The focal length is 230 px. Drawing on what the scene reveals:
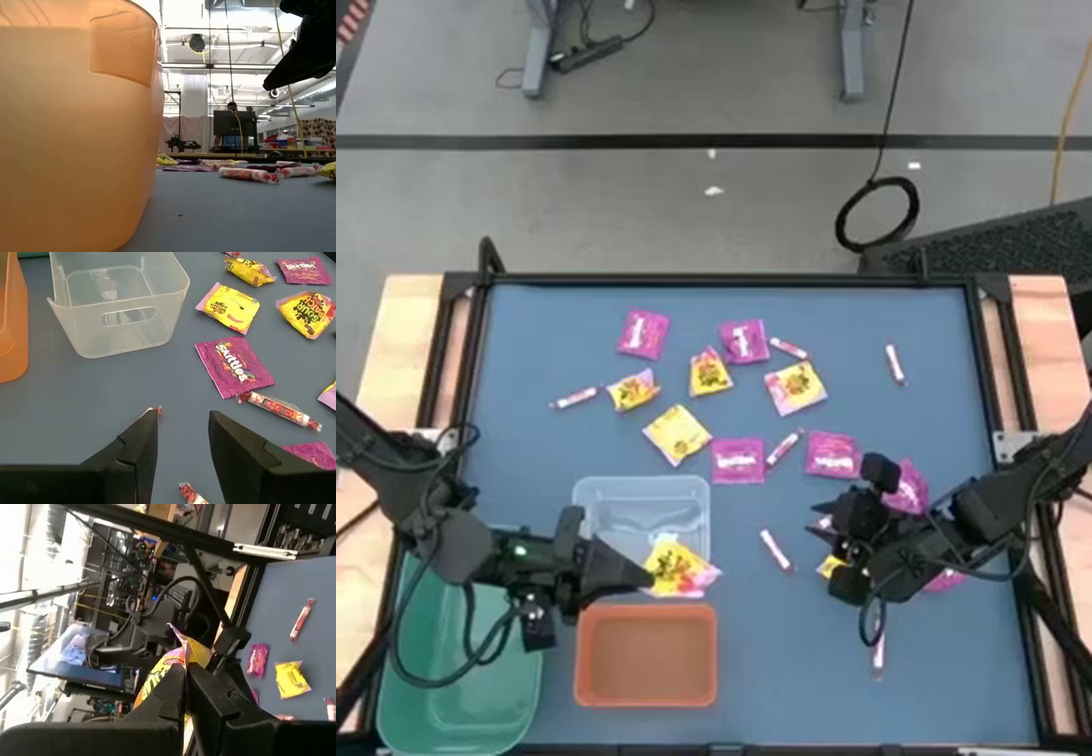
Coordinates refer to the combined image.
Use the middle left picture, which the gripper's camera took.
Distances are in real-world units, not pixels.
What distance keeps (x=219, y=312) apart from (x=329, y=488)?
30.1cm

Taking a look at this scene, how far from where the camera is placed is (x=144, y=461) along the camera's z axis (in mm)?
68

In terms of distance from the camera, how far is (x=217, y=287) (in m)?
0.354

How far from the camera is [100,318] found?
21.5cm

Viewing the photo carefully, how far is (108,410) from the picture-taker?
23.3 cm

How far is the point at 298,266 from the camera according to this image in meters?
0.418

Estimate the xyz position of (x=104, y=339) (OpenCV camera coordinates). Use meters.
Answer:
(-0.069, -0.041, 0.245)

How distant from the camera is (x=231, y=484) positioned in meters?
0.079

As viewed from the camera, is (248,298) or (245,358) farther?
(248,298)

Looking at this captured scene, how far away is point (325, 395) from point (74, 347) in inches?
11.67

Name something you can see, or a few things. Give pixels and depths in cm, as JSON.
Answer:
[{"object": "pink-and-white stick", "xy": [278, 409], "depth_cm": 24.2}]

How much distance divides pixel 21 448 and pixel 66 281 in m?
0.251

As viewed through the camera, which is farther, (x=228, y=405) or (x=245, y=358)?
(x=245, y=358)

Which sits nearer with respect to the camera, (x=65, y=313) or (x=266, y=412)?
(x=65, y=313)

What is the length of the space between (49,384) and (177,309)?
0.160m

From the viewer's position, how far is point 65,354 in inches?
10.50

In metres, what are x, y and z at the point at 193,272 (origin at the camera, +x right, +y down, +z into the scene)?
(0.043, -0.179, 0.385)

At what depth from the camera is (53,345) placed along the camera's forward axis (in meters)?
0.273
